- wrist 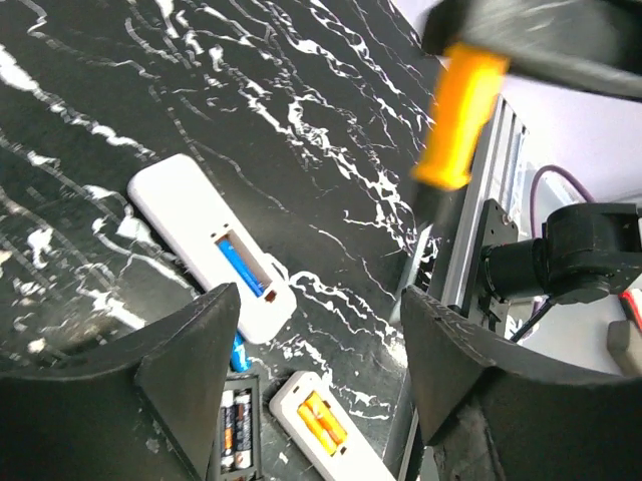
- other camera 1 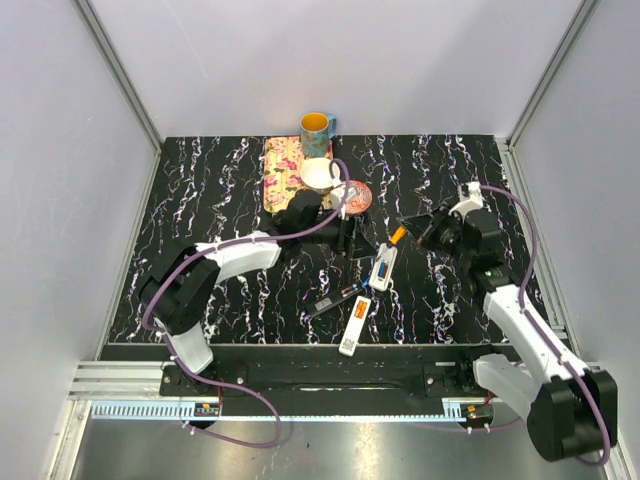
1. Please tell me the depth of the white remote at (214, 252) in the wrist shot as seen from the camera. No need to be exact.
24cm.
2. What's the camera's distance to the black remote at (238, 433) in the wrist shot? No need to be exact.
24cm.
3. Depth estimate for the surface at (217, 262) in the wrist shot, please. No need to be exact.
25cm.
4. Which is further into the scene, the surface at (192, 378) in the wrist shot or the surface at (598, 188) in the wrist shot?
The surface at (598, 188) in the wrist shot.
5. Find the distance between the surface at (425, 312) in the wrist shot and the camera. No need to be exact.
12cm.
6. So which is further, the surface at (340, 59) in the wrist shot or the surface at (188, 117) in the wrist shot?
The surface at (340, 59) in the wrist shot.
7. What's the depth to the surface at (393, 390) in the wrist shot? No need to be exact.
34cm.
